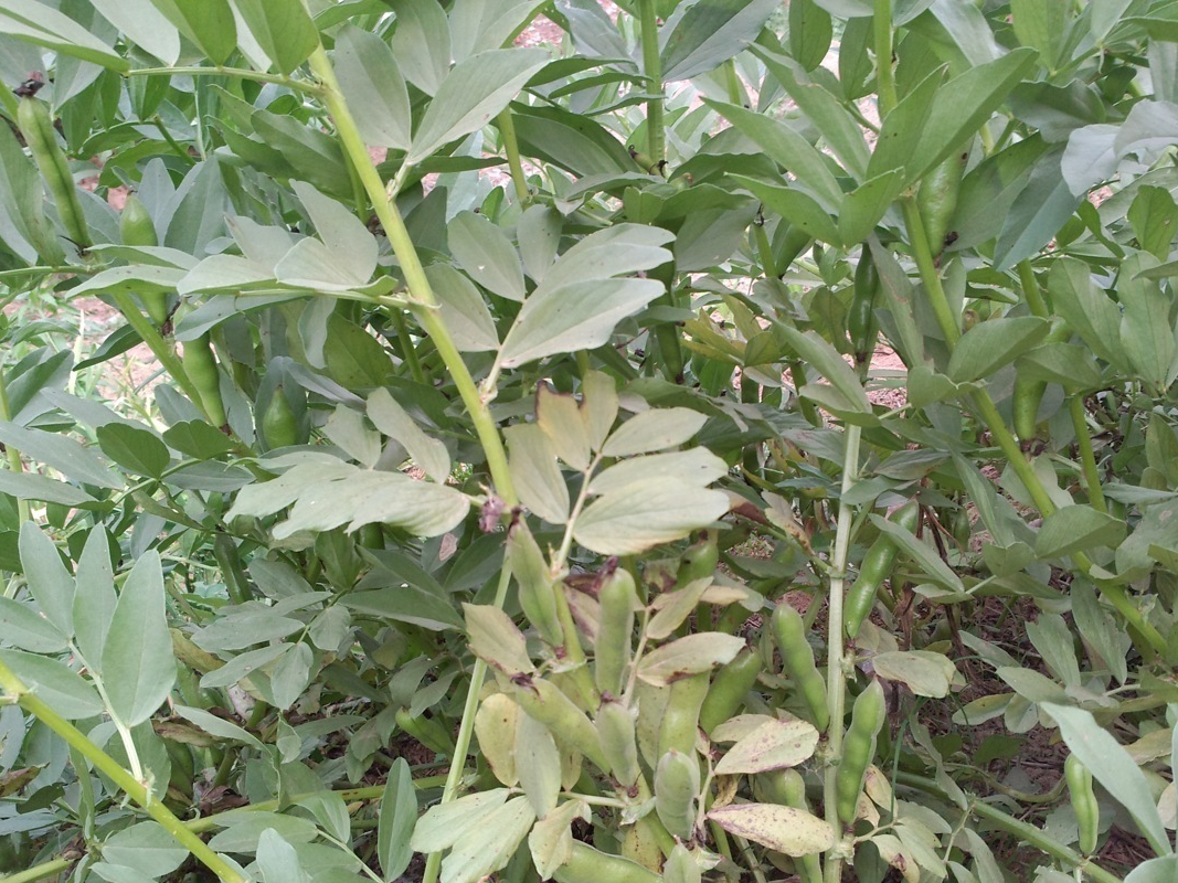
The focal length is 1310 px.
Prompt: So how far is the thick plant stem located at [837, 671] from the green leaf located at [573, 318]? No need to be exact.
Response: Around 24 centimetres.

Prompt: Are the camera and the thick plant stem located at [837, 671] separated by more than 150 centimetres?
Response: No.

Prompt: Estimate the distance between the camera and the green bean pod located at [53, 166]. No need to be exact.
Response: About 69 centimetres.

